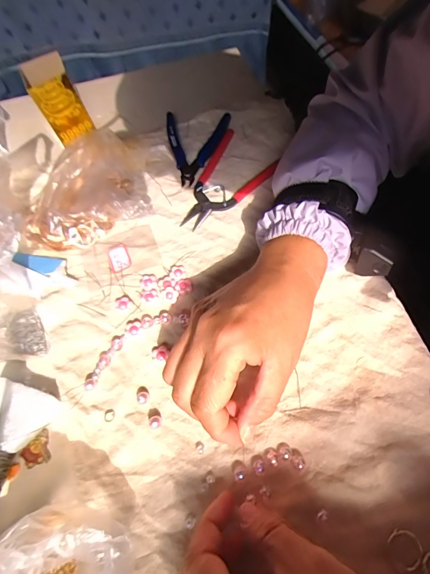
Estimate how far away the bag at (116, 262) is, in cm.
33.3
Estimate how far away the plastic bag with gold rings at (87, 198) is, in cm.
33.6
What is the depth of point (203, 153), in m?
0.393
